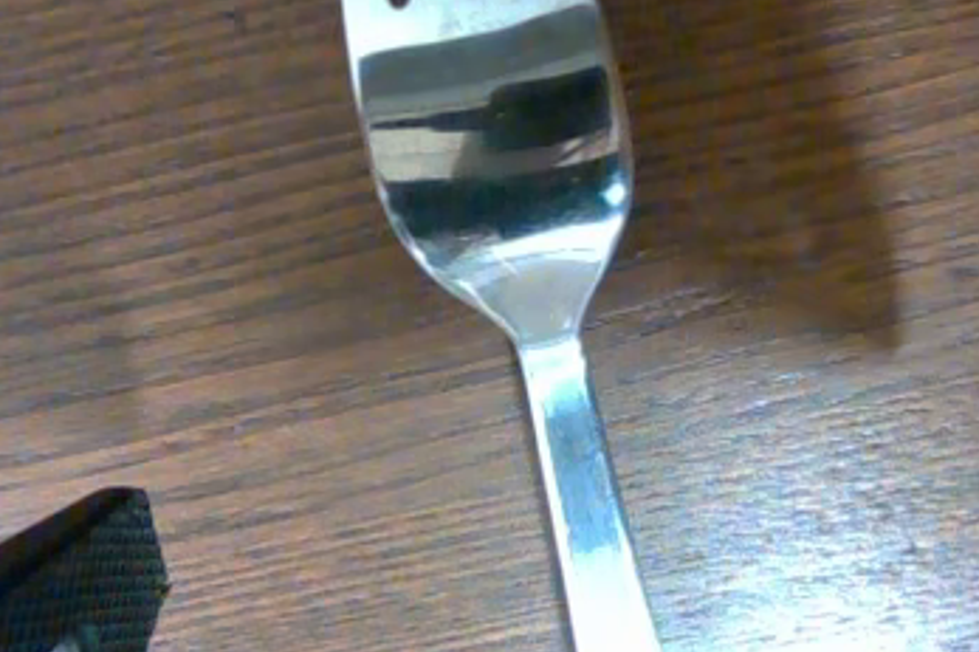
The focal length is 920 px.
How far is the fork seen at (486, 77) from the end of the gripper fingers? 4.8 cm
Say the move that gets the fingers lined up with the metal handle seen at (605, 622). right 0.2 cm, then down 2.5 cm
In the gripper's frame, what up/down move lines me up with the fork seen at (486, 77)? up 4.4 cm
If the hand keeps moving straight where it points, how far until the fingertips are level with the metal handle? 1.0 cm
